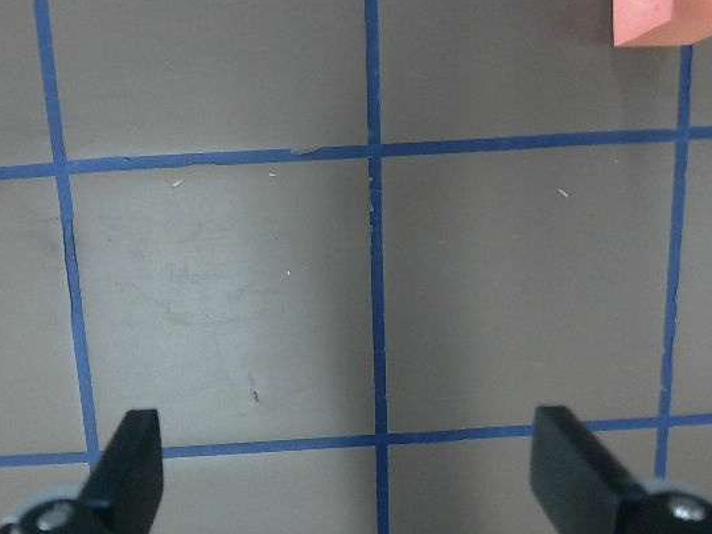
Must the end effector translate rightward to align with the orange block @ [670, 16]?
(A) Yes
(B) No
(A)

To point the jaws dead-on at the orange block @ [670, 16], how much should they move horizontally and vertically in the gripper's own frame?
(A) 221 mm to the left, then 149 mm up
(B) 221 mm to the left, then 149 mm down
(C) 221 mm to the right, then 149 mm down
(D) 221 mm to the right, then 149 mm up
(D)

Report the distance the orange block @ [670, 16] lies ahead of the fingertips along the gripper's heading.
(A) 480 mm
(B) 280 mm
(B)

